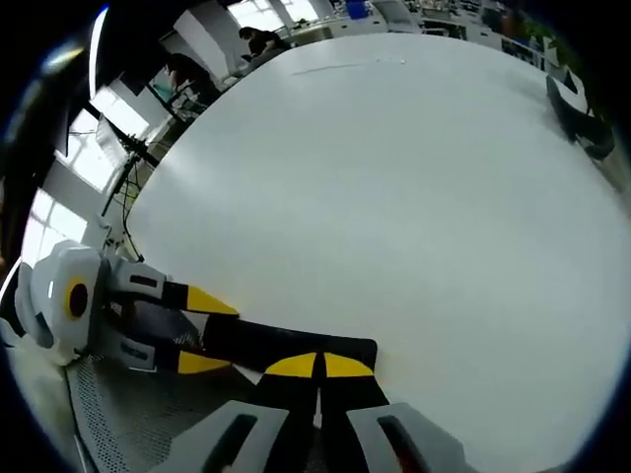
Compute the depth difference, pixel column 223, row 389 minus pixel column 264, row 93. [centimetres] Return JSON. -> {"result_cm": -25.5}
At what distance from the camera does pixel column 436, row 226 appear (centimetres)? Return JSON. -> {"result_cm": 14.2}
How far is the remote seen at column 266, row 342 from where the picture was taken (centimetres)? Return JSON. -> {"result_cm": 15.0}
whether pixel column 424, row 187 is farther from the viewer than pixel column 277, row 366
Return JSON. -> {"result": true}
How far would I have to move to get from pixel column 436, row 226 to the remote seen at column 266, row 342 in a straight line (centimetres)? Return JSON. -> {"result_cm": 16.1}
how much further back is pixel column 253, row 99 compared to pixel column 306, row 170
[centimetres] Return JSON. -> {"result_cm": 19.6}
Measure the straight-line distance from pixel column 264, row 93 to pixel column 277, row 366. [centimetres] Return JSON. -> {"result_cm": 57.3}
